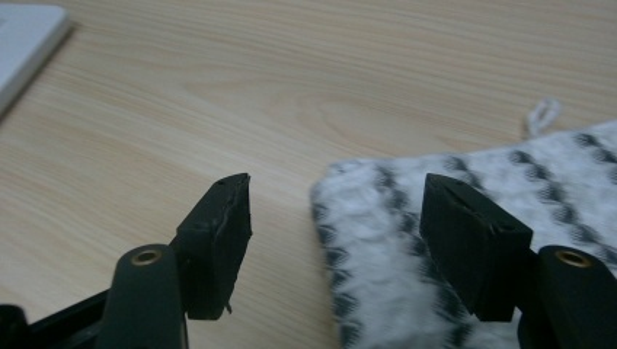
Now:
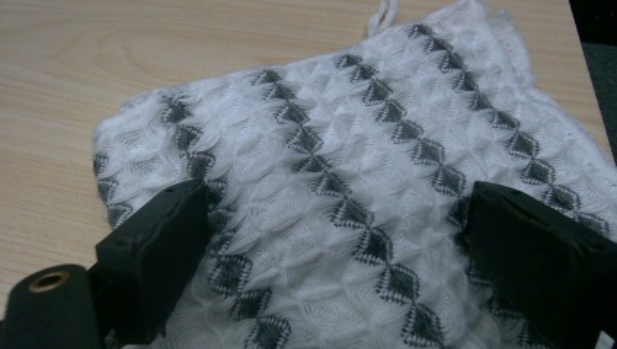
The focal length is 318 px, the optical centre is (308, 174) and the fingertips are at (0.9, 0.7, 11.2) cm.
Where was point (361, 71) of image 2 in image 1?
[537, 171]
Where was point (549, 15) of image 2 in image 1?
out of view
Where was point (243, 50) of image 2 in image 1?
[423, 127]
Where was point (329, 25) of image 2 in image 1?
[492, 113]
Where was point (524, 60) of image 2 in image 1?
out of view
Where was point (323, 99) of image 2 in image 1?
[506, 191]
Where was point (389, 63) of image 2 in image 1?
[562, 167]
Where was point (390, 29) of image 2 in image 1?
[558, 134]
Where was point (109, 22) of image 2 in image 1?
[304, 85]
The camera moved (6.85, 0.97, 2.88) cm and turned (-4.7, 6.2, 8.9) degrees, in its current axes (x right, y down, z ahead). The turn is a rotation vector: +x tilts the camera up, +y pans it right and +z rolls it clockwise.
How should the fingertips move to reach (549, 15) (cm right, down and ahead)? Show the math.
Same point in image 1: out of view, so can't triangulate
Depth ≈ 15.3 cm
Right of the camera ≈ 11.8 cm
Down from the camera ≈ -7.8 cm
Offset = (right, down, depth) - fingertips = (11.8, -7.8, 15.3) - (0.9, 0.7, 11.2) = (10.9, -8.5, 4.1) cm
Would closing now pinch that exact spot? no
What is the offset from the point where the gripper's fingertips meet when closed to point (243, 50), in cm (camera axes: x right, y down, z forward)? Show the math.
Same point in image 1: (423, 127)
Lens distortion: small
With the camera's turn undone = (423, 127) rotated by (4.7, -6.2, -8.9) degrees = (377, 87)
Parallax in x = 377 - 243 = 134 px
Pixels from centre = 377 - 308 = 69 px
Depth = (focal length · move right - pixels from centre · move ahead) / parallax = (318 · 6.85 - 69 · 2.88) / 134 = (2178.3 - 198.72) / 134 = 1979.58 / 134 = 14.8 cm
Right of the camera = (x - centre x) · depth / focal length = (243 - 308) · 14.8 / 318 = -3.0 cm
Down from the camera = (y - centre y) · depth / focal length = (50 - 174) · 14.8 / 318 = -5.8 cm
Offset = (right, down, depth) - fingertips = (-3.0, -5.8, 14.8) - (0.9, 0.7, 11.2) = (-3.9, -6.5, 3.6) cm
Would closing now pinch that exact spot? no
